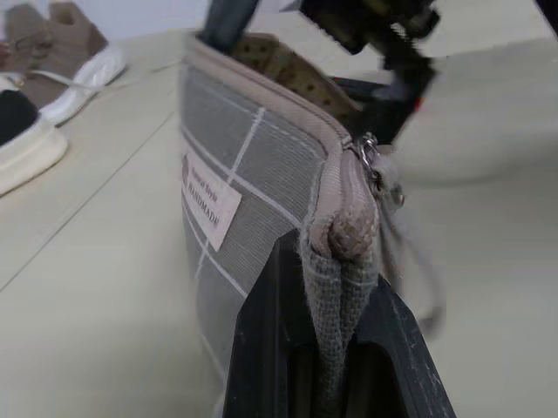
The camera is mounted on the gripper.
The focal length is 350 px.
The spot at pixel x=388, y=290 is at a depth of 6.8 cm.
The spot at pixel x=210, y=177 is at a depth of 13.5 cm.
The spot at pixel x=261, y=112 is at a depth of 10.9 cm.
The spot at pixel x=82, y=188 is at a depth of 30.7 cm.
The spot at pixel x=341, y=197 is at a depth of 6.5 cm.
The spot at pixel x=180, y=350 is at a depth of 16.0 cm.
